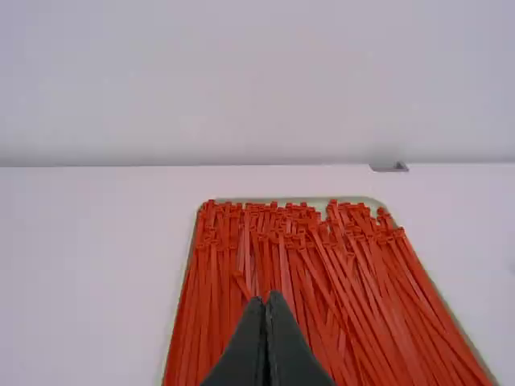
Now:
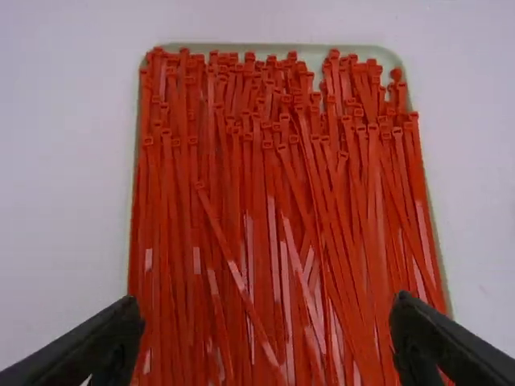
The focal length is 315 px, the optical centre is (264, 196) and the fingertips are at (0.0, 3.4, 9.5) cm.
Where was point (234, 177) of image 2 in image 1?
[265, 268]
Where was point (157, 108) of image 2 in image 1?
[207, 230]
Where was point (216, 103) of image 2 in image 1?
[250, 226]
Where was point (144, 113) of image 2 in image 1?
[199, 232]
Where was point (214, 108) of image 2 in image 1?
[249, 229]
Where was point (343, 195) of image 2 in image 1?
[356, 280]
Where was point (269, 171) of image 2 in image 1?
[293, 264]
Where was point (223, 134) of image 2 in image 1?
[256, 244]
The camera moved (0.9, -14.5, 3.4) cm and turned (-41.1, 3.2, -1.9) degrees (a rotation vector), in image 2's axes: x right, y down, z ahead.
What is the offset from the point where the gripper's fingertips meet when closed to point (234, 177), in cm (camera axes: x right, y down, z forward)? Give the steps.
Same point in image 1: (265, 268)
Lens distortion: small
With the camera's turn undone = (265, 268) rotated by (41.1, -3.2, 1.9) degrees = (247, 26)
Disparity in y = 26 − 177 = -151 px
Pixels from centre = 26 − 196 = -170 px
Depth = (focal length × move down − pixels from centre × move ahead) ÷ disparity = (315 × (-14.5) − (-170) × 3.4) ÷ (-151) = (-4567.5 − (-578)) ÷ (-151) = -3989.5 ÷ (-151) = 26.4 cm
Right of the camera = (x − centre x) × depth ÷ focal length = (234 − 264) × 26.4 ÷ 315 = -2.5 cm
Down from the camera = (y − centre y) × depth ÷ focal length = (177 − 196) × 26.4 ÷ 315 = -1.6 cm
From the fingertips = (right, down, depth) − fingertips = (-2.5, -1.6, 26.4) − (0.0, 3.4, 9.5) = (-2.5, -5.0, 16.9) cm
Would the fingertips close on that exact spot? no
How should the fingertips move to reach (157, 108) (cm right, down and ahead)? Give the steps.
Same point in image 1: (207, 230)
Lens distortion: small
With the camera's turn undone = (207, 230) rotated by (41.1, -3.2, 1.9) degrees = (176, -29)
Disparity in y = -29 − 108 = -137 px
Pixels from centre = -29 − 196 = -225 px
Depth = (focal length × move down − pixels from centre × move ahead) ÷ disparity = (315 × (-14.5) − (-225) × 3.4) ÷ (-137) = (-4567.5 − (-765)) ÷ (-137) = -3802.5 ÷ (-137) = 27.8 cm
Right of the camera = (x − centre x) × depth ÷ focal length = (157 − 264) × 27.8 ÷ 315 = -9.4 cm
Down from the camera = (y − centre y) × depth ÷ focal length = (108 − 196) × 27.8 ÷ 315 = -7.8 cm
From the fingertips = (right, down, depth) − fingertips = (-9.4, -7.8, 27.8) − (0.0, 3.4, 9.5) = (-9.4, -11.2, 18.3) cm
Would the fingertips close on that exact spot? no
